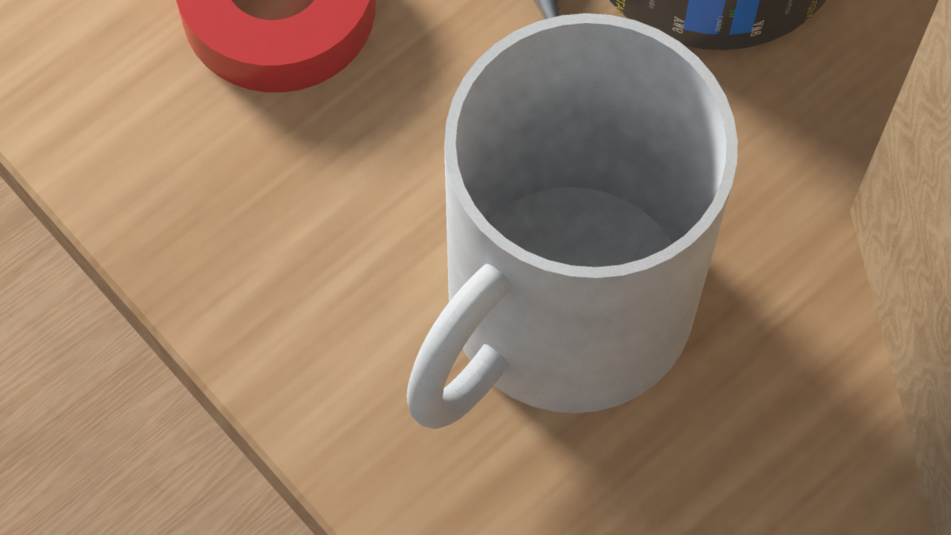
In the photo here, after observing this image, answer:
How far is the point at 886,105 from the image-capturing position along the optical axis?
0.668 metres

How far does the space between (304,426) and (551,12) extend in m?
0.160

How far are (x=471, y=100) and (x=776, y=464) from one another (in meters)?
0.156

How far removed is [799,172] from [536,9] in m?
0.104

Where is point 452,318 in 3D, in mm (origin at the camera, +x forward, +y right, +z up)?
(537, -6, -13)

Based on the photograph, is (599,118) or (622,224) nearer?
(599,118)

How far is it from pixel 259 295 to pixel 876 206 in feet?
0.636

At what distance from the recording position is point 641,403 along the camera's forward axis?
62.9cm

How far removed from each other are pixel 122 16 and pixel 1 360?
0.753 m

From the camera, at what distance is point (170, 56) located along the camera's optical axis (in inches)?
26.55

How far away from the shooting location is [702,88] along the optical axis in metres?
0.551

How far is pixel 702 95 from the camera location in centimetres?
55.4

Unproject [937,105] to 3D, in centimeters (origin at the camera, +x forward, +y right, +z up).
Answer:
(54.5, 12.4, 4.3)

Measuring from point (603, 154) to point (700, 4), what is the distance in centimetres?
6.0

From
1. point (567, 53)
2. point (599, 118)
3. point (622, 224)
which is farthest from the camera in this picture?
point (622, 224)

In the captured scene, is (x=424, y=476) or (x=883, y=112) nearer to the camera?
(x=424, y=476)

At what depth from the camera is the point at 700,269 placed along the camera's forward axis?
564 millimetres

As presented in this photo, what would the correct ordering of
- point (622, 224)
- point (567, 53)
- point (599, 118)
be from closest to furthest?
point (567, 53)
point (599, 118)
point (622, 224)

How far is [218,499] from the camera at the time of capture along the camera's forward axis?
4.437 ft

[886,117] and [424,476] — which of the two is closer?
[424,476]

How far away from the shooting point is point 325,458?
62.2cm

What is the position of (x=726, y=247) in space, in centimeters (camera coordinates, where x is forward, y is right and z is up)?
(64.9, 8.0, 0.6)

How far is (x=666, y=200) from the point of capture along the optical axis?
62.8 centimetres
